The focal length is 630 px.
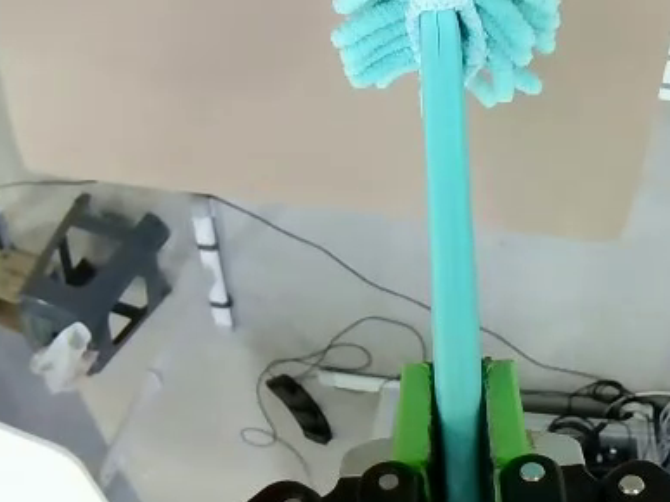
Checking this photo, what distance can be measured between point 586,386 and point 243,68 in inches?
66.68

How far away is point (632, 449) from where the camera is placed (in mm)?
1644

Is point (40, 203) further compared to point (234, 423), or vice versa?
point (234, 423)

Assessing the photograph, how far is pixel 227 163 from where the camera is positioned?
0.555 meters

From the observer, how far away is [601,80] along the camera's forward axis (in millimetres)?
427

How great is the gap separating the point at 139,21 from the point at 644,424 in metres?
1.770

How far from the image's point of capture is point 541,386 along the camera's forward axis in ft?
6.176

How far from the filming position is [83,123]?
0.567 meters

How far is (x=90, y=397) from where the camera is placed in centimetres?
264.0

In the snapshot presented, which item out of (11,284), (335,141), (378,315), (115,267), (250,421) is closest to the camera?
(335,141)

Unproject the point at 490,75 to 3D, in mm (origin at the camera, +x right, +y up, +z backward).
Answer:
(45, 52, -177)

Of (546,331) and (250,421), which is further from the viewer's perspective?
(250,421)

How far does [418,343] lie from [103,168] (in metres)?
1.435

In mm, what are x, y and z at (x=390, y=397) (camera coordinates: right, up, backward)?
(171, -470, -1983)

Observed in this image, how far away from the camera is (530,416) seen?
183.0cm

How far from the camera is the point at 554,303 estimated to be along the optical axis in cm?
167.5

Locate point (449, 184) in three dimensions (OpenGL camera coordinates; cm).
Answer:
(2.7, 1.6, -14.5)

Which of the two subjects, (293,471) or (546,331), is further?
(293,471)

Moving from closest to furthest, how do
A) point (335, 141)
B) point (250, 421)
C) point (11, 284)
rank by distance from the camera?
point (335, 141), point (11, 284), point (250, 421)

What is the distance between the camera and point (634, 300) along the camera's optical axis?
5.243 feet

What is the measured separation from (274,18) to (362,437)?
79.96 inches

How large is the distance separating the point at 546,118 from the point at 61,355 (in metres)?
1.479

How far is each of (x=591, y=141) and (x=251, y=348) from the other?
1.772 m
